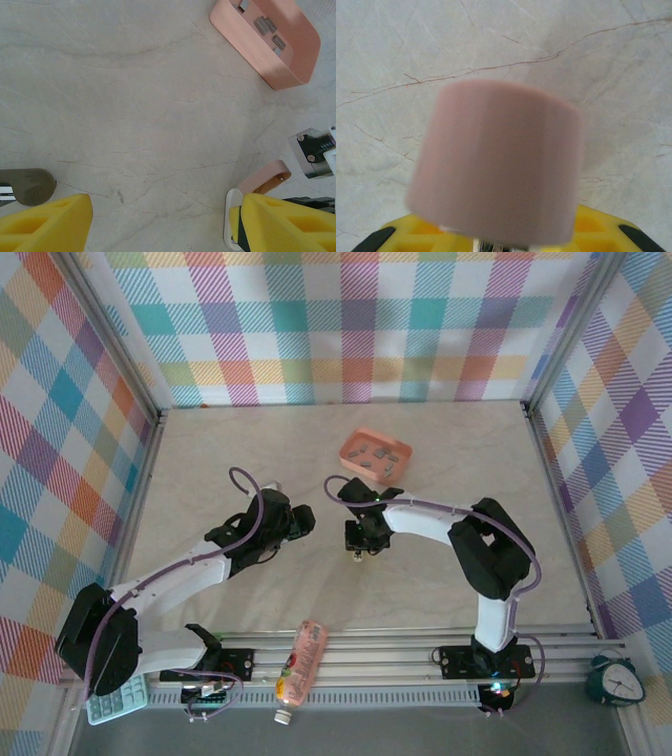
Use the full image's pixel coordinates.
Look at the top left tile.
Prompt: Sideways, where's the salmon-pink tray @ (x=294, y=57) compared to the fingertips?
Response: That's 0.233 m right.

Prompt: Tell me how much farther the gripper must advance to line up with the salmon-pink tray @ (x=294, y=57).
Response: Close to 0.317 m.

